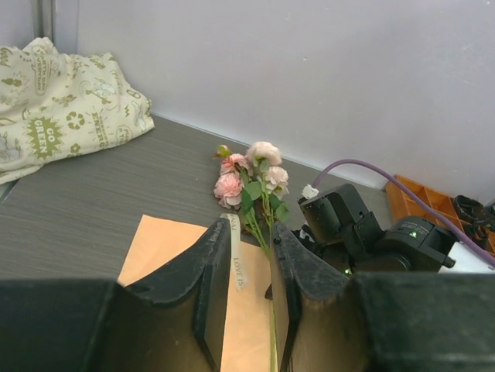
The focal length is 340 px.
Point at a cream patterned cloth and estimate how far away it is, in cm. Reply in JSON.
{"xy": [55, 108], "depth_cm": 54.9}
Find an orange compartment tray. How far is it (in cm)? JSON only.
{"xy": [439, 201], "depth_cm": 91.1}
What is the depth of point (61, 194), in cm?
52.9
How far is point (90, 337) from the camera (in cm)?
3.1
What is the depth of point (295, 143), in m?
0.820
